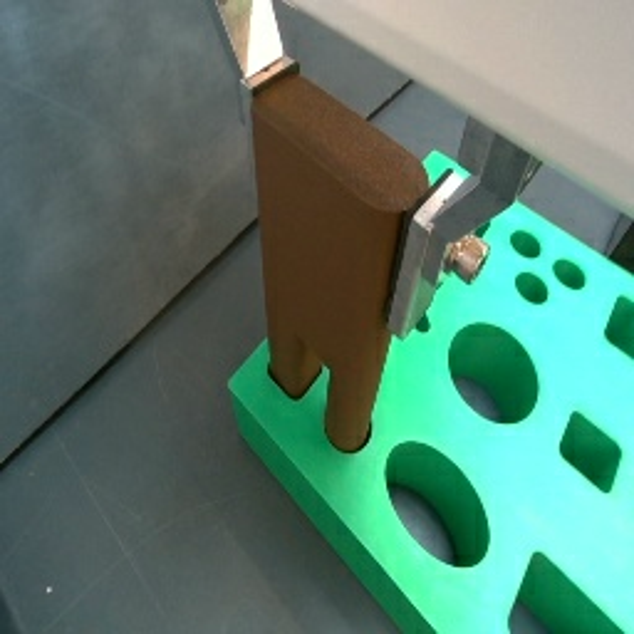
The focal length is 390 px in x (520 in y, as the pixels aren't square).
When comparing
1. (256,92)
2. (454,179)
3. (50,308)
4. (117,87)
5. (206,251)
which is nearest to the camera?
(454,179)

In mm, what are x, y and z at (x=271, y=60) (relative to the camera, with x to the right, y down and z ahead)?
(-14, -71, 141)

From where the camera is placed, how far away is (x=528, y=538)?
0.622ft

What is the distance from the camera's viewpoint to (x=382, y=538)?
18.9cm

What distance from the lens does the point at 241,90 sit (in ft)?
0.456

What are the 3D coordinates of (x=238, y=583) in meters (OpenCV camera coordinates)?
(-0.041, 0.116, 0.225)

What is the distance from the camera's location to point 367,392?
173 mm

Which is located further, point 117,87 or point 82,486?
point 117,87

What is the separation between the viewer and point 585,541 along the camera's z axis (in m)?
0.190

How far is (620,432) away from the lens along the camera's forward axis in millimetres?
216

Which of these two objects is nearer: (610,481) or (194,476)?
(610,481)

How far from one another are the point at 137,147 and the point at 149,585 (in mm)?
228

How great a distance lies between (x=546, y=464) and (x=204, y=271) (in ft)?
0.881

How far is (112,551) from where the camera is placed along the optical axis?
23.2 centimetres

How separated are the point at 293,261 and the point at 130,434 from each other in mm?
178

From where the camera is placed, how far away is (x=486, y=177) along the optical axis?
0.094m

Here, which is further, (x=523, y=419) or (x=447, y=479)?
(x=523, y=419)

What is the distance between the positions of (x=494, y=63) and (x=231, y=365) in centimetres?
25.1

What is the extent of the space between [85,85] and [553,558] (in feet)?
1.165

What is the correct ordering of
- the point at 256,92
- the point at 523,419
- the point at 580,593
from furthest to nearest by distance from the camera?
1. the point at 523,419
2. the point at 580,593
3. the point at 256,92

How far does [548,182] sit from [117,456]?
0.436m

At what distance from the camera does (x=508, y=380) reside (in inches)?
10.21

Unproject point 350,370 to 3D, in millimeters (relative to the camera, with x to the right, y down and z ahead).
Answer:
(17, 16, 163)
